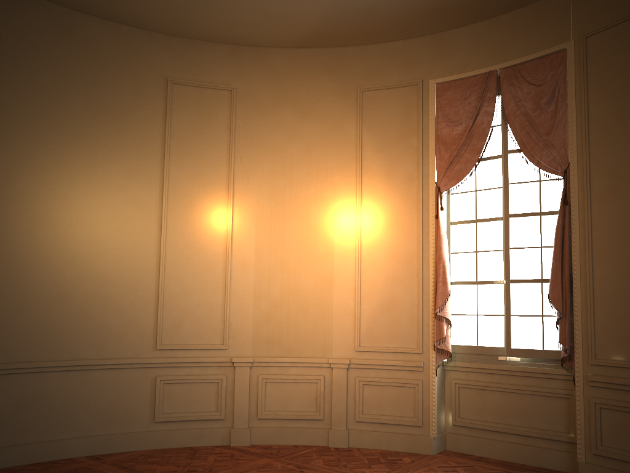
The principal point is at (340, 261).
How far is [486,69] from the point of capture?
5341mm

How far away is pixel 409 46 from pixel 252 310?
324 cm

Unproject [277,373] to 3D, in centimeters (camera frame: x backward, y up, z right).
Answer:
(-571, -117, -66)

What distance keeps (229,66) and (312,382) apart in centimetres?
350

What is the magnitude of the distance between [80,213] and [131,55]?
1726 mm

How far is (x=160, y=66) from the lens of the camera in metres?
5.71

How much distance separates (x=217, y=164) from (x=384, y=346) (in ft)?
8.52

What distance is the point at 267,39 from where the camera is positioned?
5841 mm

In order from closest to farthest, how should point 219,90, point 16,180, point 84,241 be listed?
point 16,180 < point 84,241 < point 219,90

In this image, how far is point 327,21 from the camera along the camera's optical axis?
17.9 feet

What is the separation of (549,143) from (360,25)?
7.34ft

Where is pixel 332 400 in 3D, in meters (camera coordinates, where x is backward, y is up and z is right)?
(-5.60, -1.42, -0.08)

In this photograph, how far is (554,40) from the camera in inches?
194

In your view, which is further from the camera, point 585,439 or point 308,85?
point 308,85

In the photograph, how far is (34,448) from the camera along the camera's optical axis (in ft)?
15.9

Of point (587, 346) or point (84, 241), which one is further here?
point (84, 241)

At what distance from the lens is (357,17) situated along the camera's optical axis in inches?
212

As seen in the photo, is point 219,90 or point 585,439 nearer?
point 585,439

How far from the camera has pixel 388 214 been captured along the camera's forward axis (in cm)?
569

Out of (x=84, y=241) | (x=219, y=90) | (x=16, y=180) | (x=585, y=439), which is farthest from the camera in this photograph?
(x=219, y=90)

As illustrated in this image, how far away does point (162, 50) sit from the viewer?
573 centimetres

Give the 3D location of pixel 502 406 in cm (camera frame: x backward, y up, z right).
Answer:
(-520, -138, 154)

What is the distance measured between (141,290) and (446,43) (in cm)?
399
